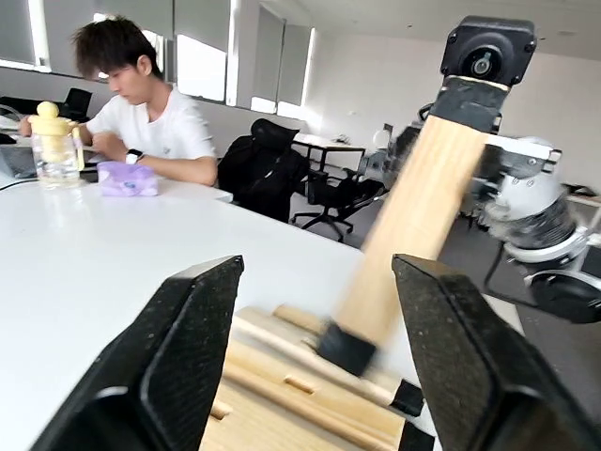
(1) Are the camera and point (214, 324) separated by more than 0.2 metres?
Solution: No
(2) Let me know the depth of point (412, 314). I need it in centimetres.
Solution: The camera is 8.4 centimetres from point (412, 314).
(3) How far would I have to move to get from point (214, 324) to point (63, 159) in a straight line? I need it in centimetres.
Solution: Approximately 80.2 centimetres.
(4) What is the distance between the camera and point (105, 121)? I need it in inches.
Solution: That's 40.3 inches.
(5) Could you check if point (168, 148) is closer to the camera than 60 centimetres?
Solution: No
